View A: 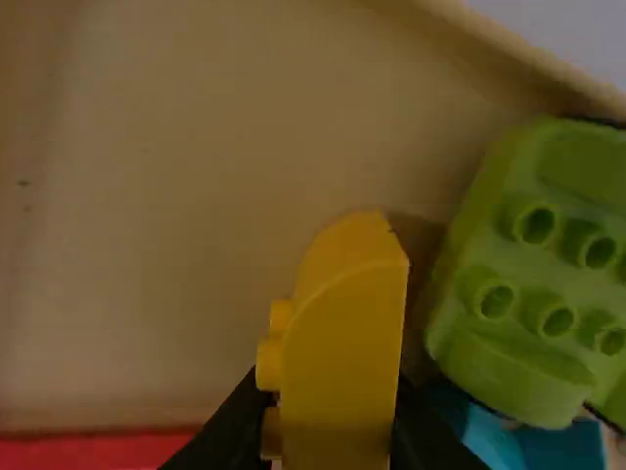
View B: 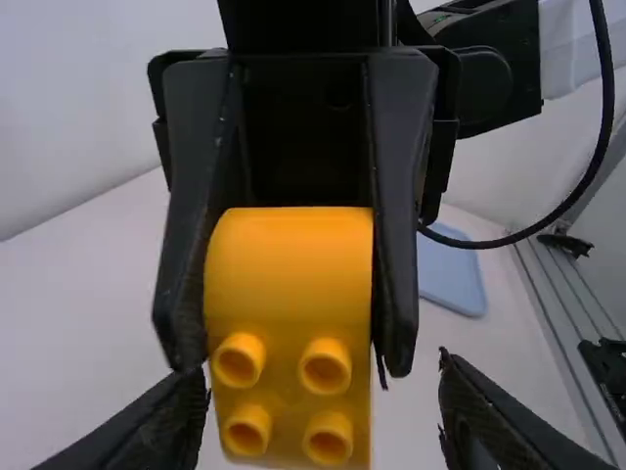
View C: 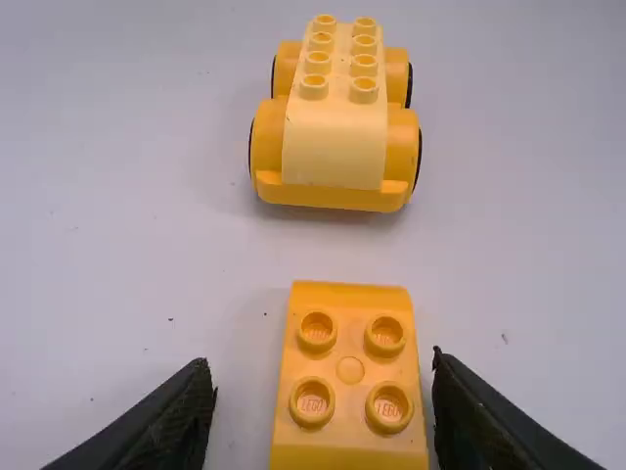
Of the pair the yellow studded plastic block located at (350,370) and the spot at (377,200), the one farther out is the spot at (377,200).
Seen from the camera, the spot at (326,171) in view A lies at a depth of 8.6cm.
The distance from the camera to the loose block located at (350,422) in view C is 7.9cm.
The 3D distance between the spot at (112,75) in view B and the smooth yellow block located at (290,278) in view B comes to 56.4cm.
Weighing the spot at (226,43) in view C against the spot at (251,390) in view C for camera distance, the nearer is the spot at (251,390) in view C.
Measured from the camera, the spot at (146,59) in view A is 7.3cm away.
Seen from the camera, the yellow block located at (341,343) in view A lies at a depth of 6.4cm.
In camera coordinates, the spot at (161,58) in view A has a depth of 7.3cm.
